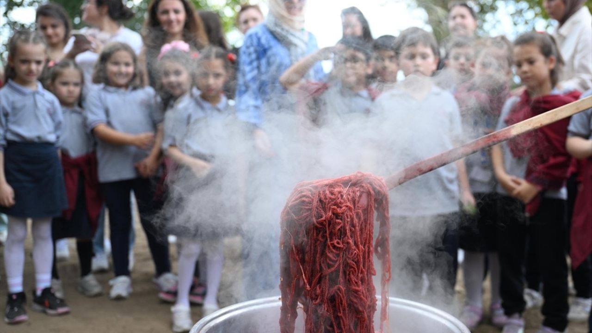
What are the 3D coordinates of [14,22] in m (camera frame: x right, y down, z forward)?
(-3.61, -1.85, 6.63)

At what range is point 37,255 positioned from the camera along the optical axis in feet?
13.1

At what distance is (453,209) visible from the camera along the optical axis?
3615 mm

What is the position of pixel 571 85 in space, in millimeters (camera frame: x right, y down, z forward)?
(2039, -600, 3824)

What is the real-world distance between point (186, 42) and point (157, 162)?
113cm

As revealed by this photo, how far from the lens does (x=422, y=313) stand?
207cm

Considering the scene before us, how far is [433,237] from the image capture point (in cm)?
371

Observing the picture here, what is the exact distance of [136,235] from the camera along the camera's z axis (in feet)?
22.5

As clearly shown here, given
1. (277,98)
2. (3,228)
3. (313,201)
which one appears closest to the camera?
(313,201)

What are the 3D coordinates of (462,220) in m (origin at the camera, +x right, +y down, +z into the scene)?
(1.27, 0.41, 3.95)

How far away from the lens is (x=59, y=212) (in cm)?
397

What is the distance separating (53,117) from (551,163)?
3.76 metres

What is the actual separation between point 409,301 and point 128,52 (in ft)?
10.8

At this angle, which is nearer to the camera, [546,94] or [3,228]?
[546,94]

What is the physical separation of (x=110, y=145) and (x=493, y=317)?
338 centimetres

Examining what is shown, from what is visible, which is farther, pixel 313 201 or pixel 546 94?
pixel 546 94

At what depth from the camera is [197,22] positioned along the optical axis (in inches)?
185

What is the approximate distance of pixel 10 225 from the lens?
392 centimetres

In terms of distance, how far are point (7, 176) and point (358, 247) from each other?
304 cm

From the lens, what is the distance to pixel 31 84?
402cm

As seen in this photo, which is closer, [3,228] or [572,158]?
[572,158]

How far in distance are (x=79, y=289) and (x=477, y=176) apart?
11.5ft

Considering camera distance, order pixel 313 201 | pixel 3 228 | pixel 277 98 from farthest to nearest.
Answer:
1. pixel 3 228
2. pixel 277 98
3. pixel 313 201
